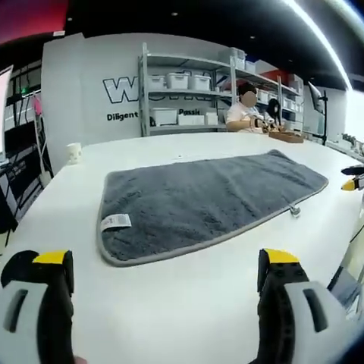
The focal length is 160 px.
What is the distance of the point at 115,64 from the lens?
198.2 centimetres

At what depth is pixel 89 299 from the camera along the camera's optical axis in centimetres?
11.9

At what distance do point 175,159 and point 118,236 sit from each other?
0.405 m

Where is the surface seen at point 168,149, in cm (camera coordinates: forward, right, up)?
(72.4, -6.0, 14.8)

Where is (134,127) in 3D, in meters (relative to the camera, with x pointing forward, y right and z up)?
(2.583, -0.807, 0.946)

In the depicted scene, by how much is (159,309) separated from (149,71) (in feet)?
9.793

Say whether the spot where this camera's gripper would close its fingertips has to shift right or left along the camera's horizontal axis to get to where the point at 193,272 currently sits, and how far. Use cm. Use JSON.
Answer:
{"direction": "right", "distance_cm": 3.2}

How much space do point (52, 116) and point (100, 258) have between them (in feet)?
8.849

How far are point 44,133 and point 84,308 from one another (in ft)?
8.746

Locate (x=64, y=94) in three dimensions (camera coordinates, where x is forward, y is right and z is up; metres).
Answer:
(1.706, -1.790, 1.388)

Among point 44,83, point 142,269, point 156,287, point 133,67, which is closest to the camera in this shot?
point 156,287

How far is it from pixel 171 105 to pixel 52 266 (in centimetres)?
300.9

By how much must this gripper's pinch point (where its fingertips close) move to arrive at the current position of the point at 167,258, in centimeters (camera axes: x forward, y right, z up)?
(6.7, 0.0, -5.0)

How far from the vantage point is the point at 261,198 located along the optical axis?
0.321m

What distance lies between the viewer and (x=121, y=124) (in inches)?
97.14

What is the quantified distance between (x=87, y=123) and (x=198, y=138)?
212.6 centimetres

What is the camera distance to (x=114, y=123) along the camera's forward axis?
7.901 ft

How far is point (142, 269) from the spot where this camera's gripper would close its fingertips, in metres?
0.081

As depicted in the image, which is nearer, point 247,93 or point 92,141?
point 247,93

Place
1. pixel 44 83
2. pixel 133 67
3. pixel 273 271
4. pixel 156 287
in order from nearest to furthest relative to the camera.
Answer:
pixel 273 271 < pixel 156 287 < pixel 44 83 < pixel 133 67

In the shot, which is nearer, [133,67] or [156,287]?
[156,287]

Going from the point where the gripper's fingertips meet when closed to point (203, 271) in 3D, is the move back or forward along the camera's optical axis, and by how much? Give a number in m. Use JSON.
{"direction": "forward", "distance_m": 0.049}

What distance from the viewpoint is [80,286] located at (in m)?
0.131

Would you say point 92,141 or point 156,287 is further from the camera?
point 92,141

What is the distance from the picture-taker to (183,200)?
12.46 inches

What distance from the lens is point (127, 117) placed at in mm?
2460

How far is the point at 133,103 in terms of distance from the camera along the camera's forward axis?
7.908 feet
